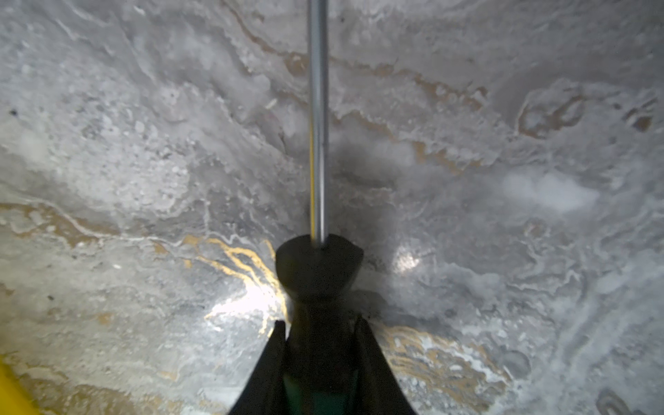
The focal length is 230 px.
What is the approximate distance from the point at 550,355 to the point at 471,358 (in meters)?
0.032

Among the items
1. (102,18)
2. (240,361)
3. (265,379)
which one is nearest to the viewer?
(265,379)

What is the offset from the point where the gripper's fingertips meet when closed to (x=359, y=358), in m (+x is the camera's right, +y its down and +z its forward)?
(0.012, -0.006, -0.024)

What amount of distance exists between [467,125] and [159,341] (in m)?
0.157

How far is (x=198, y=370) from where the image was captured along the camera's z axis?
0.368 feet

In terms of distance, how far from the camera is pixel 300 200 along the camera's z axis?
0.299 ft

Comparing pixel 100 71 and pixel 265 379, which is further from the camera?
pixel 100 71

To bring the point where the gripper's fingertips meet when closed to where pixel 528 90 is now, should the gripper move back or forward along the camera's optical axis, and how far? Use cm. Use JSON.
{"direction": "back", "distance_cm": 1.7}

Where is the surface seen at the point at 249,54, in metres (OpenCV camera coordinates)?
(-0.025, -0.048, 0.081)

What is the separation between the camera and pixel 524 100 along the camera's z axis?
78mm

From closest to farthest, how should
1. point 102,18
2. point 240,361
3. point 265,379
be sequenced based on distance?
point 265,379 < point 102,18 < point 240,361

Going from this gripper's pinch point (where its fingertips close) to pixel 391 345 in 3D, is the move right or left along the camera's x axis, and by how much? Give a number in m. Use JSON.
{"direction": "right", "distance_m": 0.031}

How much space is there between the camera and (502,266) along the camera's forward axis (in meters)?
0.091

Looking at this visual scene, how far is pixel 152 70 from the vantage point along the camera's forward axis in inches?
3.31

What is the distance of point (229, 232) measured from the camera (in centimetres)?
9.6

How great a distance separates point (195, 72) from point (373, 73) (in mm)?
63

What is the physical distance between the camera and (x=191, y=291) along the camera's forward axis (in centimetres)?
10.3

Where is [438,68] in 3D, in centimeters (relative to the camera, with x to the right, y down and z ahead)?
(3.9, -4.2, 7.8)

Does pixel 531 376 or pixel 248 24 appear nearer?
pixel 248 24

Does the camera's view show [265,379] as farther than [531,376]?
No

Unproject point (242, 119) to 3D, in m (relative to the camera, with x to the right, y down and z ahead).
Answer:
(-0.029, -0.028, 0.086)

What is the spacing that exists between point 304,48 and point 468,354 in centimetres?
13.2

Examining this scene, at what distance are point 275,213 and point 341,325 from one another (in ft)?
0.147

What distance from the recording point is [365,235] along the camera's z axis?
3.63 inches

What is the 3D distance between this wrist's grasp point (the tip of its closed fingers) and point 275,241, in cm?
4.0

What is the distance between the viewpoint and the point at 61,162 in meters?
0.094

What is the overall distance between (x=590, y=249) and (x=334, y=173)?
0.329 ft
